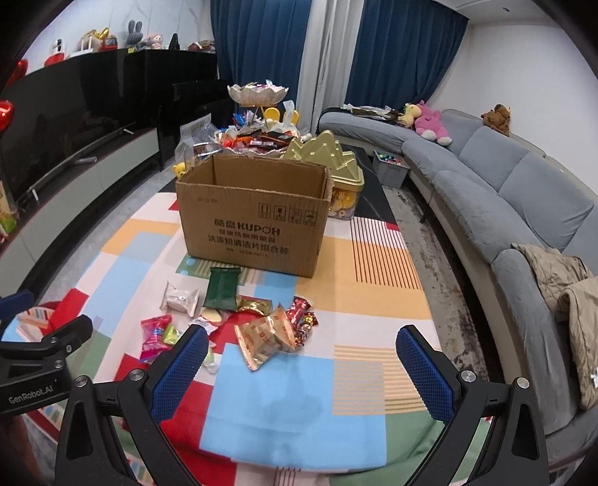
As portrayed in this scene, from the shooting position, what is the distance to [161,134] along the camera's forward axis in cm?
141.1

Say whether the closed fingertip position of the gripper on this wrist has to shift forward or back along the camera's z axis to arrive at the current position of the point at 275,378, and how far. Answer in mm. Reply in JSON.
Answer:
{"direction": "forward", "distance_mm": 140}

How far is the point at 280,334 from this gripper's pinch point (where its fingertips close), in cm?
16.1

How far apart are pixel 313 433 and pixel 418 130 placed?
2554 millimetres

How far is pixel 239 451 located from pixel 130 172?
174.9 centimetres

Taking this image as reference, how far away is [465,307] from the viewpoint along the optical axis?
0.896m

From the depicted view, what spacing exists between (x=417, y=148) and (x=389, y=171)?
11.93 inches

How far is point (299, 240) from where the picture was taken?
1.129ft

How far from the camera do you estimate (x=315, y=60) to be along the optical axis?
1.841 meters

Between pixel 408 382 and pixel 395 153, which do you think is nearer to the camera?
pixel 408 382

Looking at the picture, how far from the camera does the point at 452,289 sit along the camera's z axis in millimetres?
975

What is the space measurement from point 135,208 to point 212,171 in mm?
1202

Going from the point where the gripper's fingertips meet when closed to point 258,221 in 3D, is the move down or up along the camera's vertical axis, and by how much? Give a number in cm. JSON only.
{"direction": "up", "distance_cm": 9.0}

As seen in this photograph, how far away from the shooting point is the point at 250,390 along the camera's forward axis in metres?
0.252

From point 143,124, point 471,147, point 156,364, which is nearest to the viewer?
point 156,364

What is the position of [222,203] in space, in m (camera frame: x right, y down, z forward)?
(-0.114, -0.079, 0.312)

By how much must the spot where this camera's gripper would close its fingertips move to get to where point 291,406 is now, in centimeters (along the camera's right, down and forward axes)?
(-1.5, 14.8, 11.4)

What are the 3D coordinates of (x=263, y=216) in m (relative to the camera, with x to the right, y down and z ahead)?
(-0.055, -0.059, 0.322)

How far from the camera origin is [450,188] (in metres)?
0.981

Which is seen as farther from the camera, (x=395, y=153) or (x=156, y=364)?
(x=395, y=153)

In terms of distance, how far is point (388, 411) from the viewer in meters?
0.242

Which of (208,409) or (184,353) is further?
(208,409)

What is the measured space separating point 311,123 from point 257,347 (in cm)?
270.3

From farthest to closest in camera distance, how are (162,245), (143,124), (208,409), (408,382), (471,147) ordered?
1. (471,147)
2. (143,124)
3. (162,245)
4. (408,382)
5. (208,409)

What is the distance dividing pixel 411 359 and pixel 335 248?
0.389 m

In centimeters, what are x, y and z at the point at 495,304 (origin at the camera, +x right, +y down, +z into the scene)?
(74.6, 18.0, 64.4)

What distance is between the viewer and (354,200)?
0.516 meters
